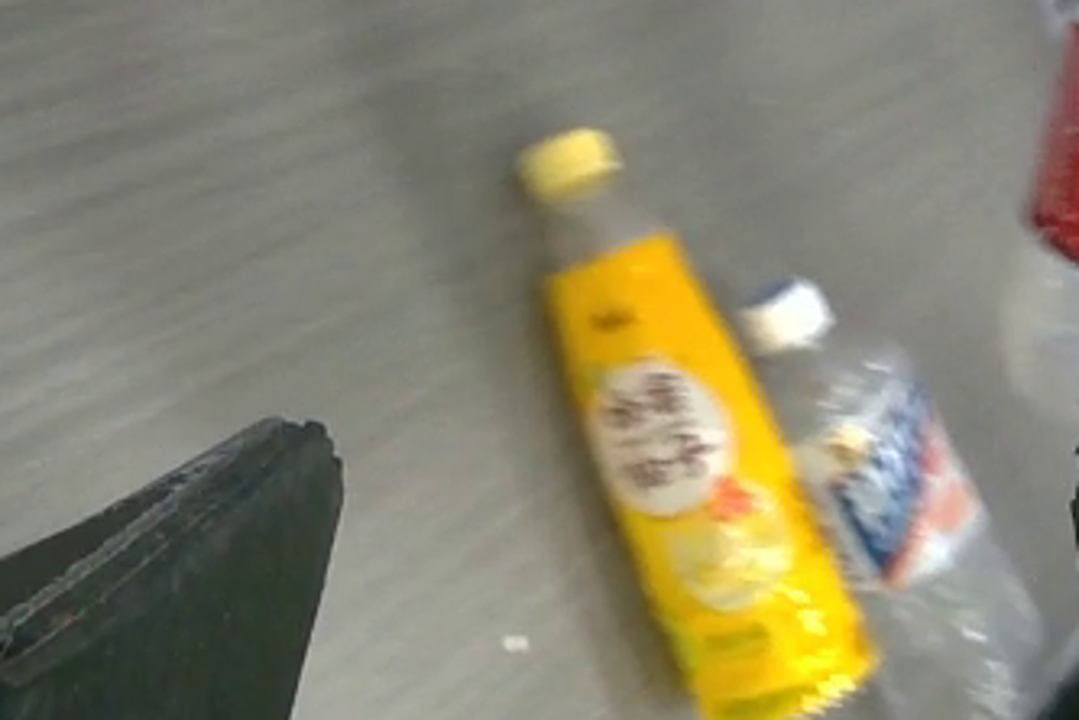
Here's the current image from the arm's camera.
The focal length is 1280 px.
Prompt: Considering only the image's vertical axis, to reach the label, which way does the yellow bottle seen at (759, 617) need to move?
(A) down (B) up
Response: (B) up

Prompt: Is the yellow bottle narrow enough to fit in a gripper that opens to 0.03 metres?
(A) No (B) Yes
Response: (A) No

